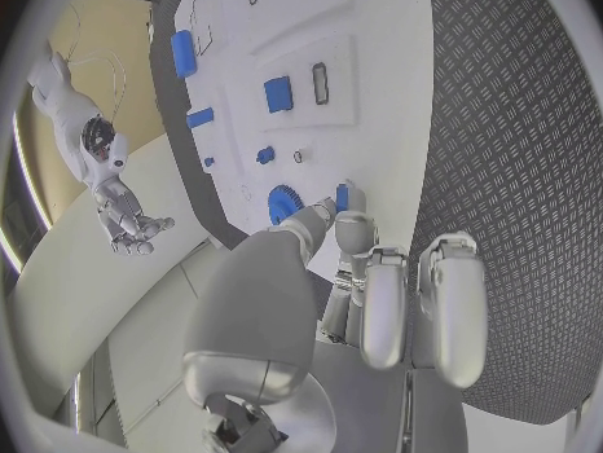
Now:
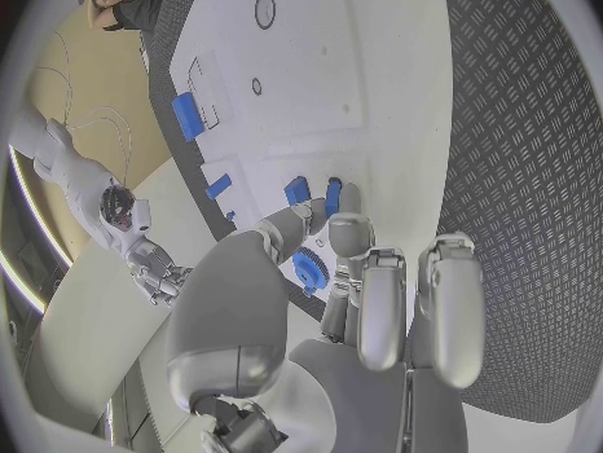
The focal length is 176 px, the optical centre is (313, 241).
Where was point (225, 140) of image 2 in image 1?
[215, 72]
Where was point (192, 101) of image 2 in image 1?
[189, 37]
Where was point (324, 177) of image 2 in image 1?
[307, 72]
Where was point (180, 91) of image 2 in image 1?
[180, 29]
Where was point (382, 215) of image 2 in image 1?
[369, 105]
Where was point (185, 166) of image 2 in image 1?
[173, 126]
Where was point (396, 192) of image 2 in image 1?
[384, 72]
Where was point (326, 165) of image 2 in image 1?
[311, 56]
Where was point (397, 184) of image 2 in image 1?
[385, 63]
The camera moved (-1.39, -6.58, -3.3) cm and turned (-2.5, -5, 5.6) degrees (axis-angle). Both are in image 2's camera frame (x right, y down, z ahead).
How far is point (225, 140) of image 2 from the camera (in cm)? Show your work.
Match in image 1: (215, 72)
Lens distortion: too large to triangulate
Depth ≈ 21.2 cm
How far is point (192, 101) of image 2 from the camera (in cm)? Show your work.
Match in image 1: (189, 37)
Lens distortion: too large to triangulate
Depth ≈ 19.9 cm
